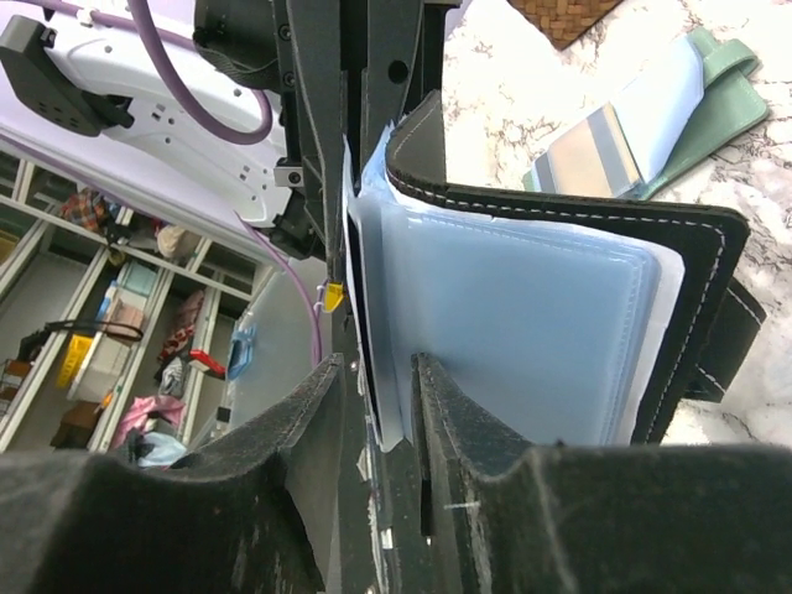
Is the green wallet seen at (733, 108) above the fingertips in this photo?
Yes
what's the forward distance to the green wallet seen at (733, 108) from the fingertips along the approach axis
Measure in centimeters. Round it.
About 18 centimeters
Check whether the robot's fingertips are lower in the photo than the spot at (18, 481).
No
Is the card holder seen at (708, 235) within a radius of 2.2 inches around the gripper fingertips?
No
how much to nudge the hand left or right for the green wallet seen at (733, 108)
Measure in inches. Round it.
8 inches to the right
